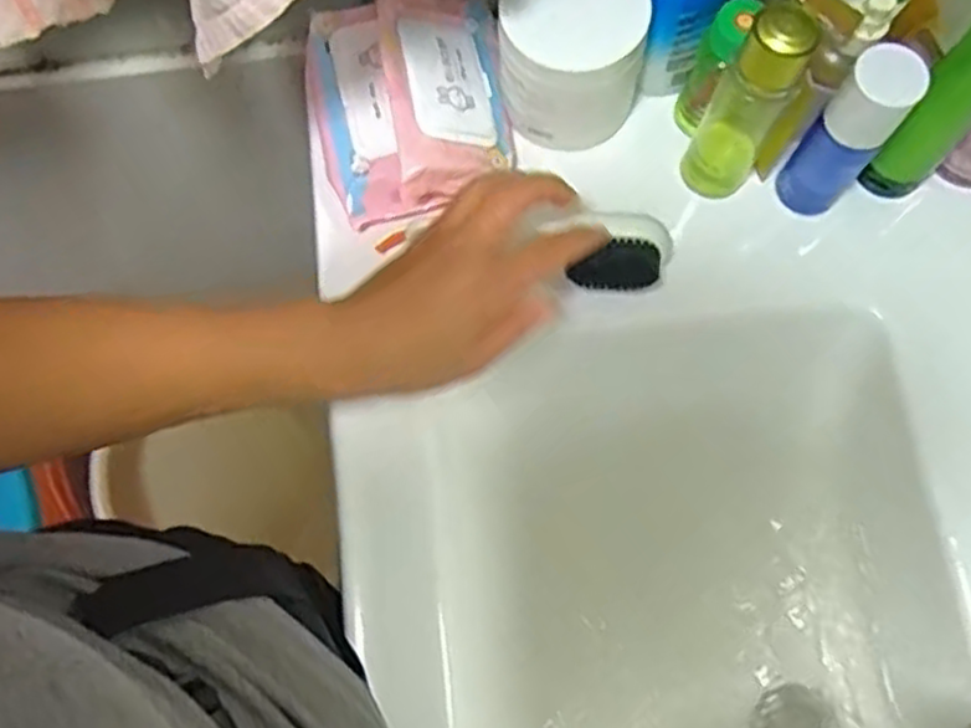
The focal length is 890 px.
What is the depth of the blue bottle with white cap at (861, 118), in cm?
52.6
